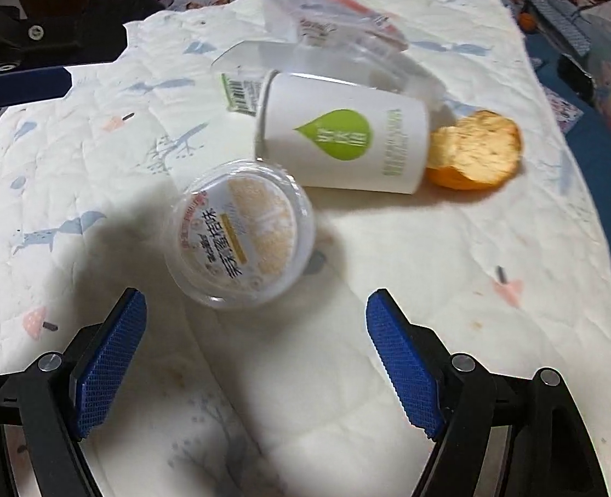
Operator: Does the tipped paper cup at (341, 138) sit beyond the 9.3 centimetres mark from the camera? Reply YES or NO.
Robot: YES
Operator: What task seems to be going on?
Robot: Picking up the round tub
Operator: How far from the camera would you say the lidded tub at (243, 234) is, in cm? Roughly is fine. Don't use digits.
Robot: fifteen centimetres
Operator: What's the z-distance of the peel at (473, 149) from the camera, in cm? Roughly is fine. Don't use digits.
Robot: nineteen centimetres
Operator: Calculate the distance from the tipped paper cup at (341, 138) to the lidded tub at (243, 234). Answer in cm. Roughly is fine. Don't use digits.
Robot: six centimetres
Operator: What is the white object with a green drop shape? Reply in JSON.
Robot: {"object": "paper cup"}
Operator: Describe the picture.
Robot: A gripper with blue pads is over a quilted, whale-patterned cloth holding a round labelled tub, a white cup on its side, clear plastic packaging and an orange piece that looks like peel.
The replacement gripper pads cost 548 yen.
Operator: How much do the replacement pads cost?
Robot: 548 yen
